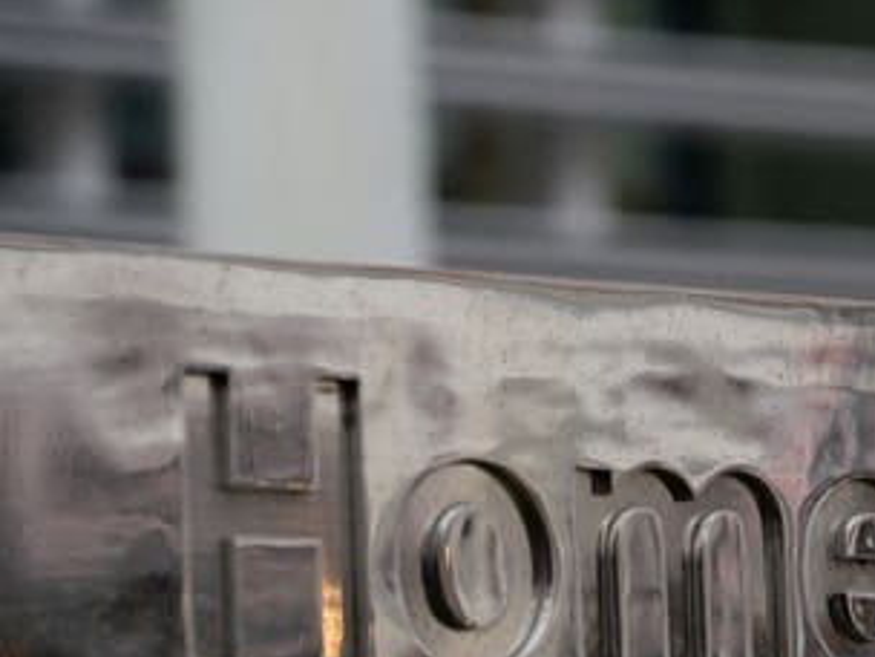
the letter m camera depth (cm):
225
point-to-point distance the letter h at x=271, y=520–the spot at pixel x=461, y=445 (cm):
9
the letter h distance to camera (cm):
215
